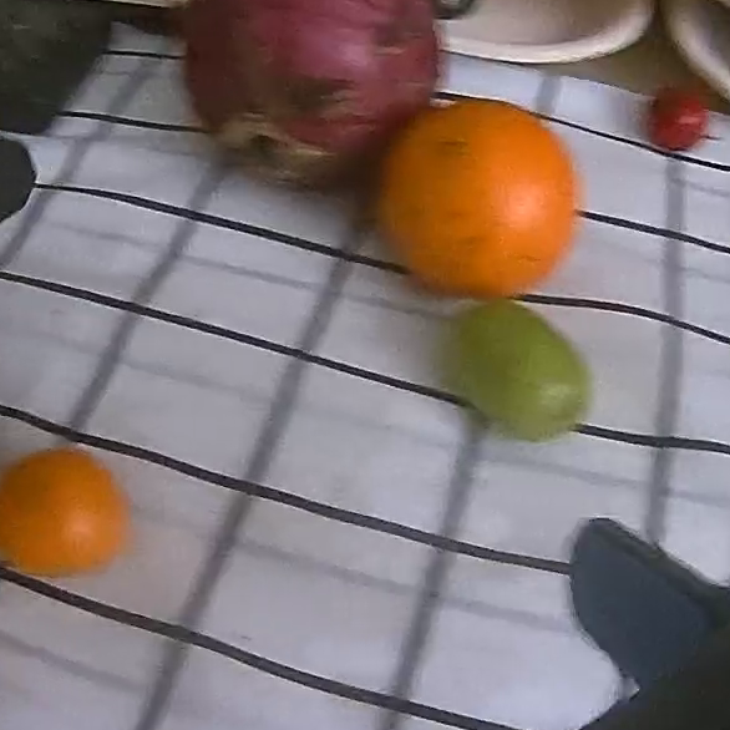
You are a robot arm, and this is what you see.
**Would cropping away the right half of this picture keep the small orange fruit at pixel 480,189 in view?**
no

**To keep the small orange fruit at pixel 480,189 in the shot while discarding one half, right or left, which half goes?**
left

